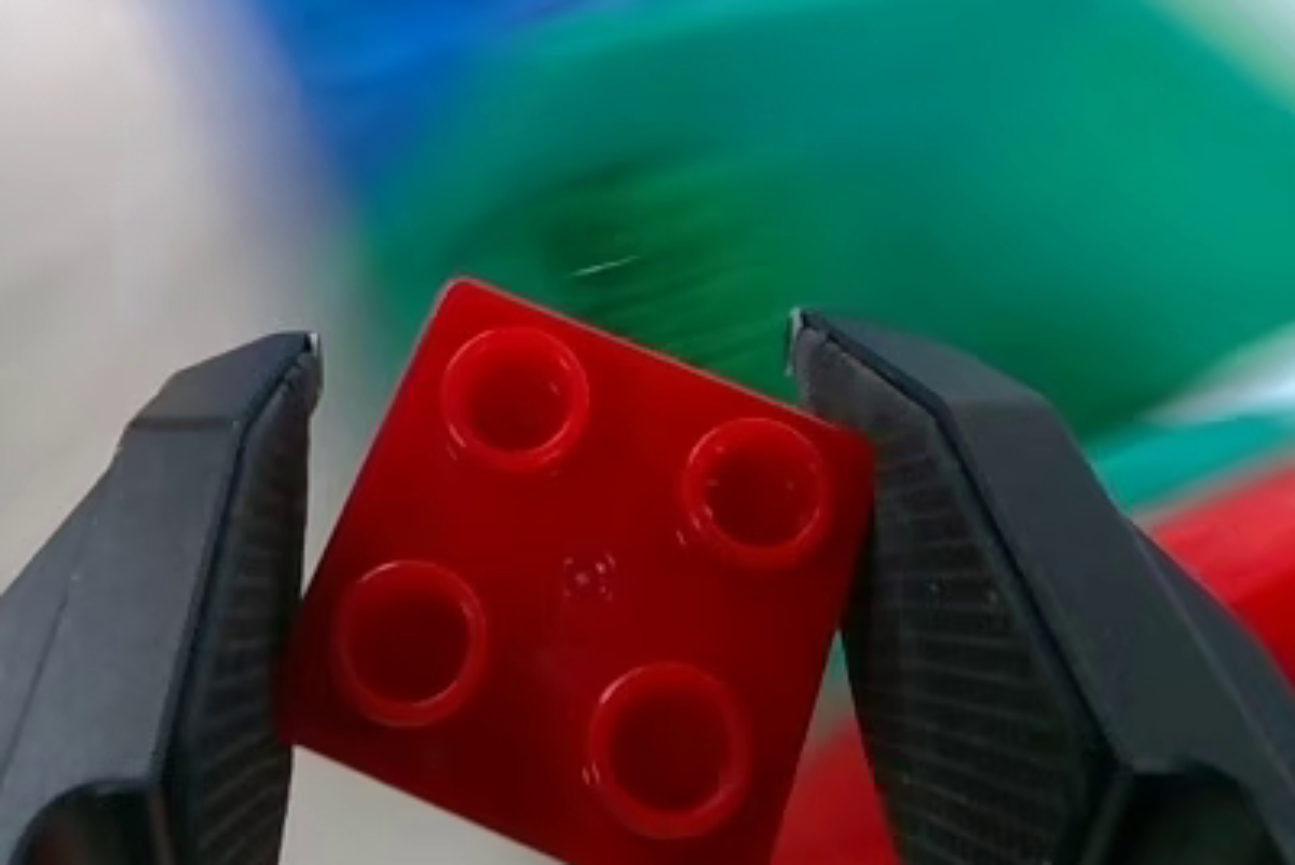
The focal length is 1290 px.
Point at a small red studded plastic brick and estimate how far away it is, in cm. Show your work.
Location: (584, 604)
Edges: (348, 500), (818, 694)
Apparent size = √((818 - 348)² + (694 - 500)²) = 508 px
Physical size ≈ 3.2 cm
Distance = focal length × physical size / apparent size = 1290 × 3.2 / 508 = 8.1 cm
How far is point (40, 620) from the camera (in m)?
0.065
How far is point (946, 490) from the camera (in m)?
0.072
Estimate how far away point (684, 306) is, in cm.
23.7
